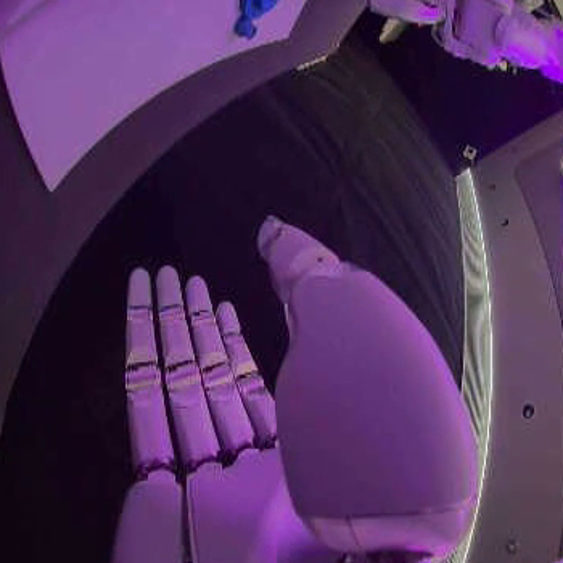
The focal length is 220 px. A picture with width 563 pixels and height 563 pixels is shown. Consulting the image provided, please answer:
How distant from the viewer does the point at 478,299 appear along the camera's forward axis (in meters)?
1.47

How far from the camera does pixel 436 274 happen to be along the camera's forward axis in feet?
4.21

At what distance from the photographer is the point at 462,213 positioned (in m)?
1.91

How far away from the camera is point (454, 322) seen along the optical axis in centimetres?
132.4

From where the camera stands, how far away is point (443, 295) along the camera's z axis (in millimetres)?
1283

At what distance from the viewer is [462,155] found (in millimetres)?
1959

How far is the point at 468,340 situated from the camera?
53.64 inches

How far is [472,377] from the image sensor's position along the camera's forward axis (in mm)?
1229
